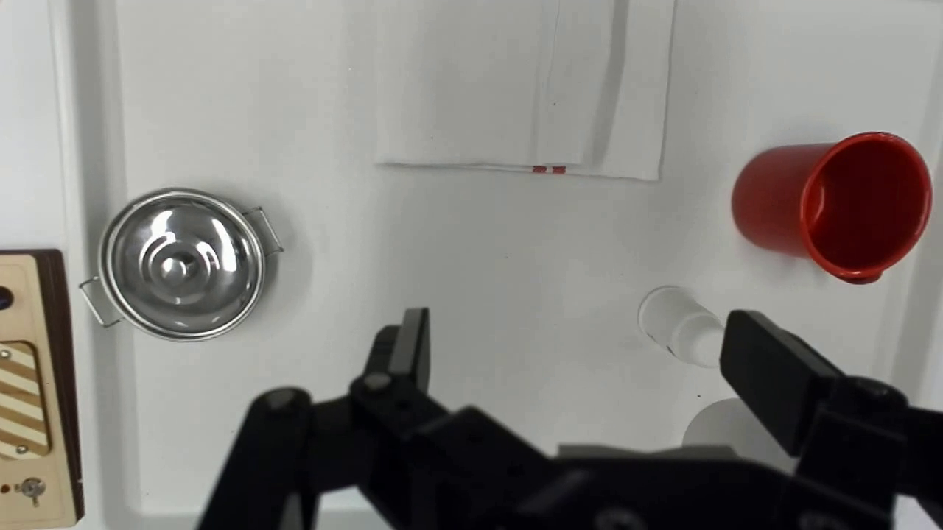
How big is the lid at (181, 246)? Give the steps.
Physical size ≈ 10.3 cm
Edge pixels: (181, 188), (181, 340)
Size in pixels = 340 − 188 = 152 px
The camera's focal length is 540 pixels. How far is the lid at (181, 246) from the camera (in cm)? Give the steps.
Depth = focal length × physical size ÷ size in pixels = 540 × 10.3 ÷ 152 = 36.6 cm
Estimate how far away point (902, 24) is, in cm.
39.7
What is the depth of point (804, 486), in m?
0.079
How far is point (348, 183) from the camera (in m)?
0.379
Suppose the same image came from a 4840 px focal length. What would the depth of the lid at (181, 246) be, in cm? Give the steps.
Depth = focal length × physical size ÷ size in pixels = 4840 × 10.3 ÷ 152 = 328.0 cm
